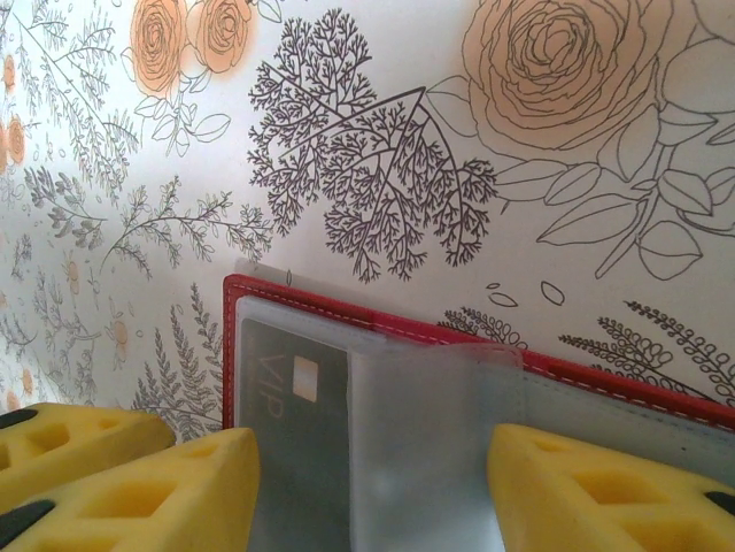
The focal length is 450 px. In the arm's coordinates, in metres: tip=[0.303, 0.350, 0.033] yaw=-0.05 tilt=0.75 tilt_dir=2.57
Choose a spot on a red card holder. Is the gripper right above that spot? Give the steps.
Red card holder: pixel (593, 380)
Going straight down, the gripper lands at: (396, 435)
Error right in the picture ≈ 0.036 m
Error up in the picture ≈ 0.017 m
Picture right, in the arm's axes = (cos(yaw), sin(yaw)) = (cos(-0.05), sin(-0.05)) = (0.999, -0.050)
Picture up, in the arm's axes = (-sin(yaw), cos(yaw)) = (0.050, 0.999)
Move = error right × picture right + error up × picture up = 0.036 × (0.999, -0.050) + 0.017 × (0.050, 0.999) = (0.037, 0.015) m
Goal = tip + move = (0.303, 0.350) + (0.037, 0.015) = (0.340, 0.365) m
Distance to move = √(0.037² + 0.015²) = 0.040 m
Lined up (within 0.02 m)? 0.040 ≥ 0.02, so no
